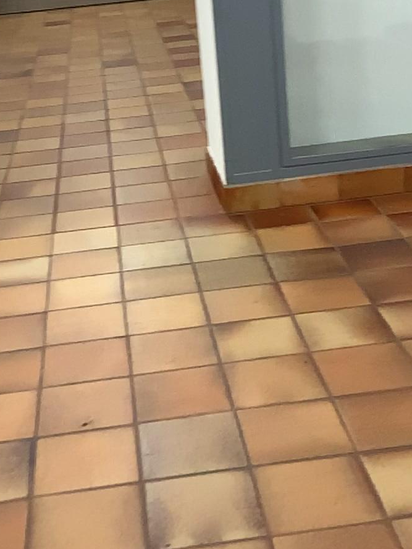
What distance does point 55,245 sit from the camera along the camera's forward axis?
145 inches

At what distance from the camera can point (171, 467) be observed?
233cm

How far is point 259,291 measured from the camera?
3151mm

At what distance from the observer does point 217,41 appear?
3640 mm

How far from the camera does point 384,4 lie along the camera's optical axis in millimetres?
4027

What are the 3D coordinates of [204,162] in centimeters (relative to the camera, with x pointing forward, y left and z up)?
(442, 1, 51)

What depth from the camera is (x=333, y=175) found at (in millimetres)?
4013

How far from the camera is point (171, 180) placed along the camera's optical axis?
13.9 feet

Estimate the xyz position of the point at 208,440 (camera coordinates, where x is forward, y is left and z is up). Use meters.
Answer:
(2.42, -0.01, -0.40)

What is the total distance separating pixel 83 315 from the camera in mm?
3112

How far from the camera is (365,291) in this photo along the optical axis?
308 cm
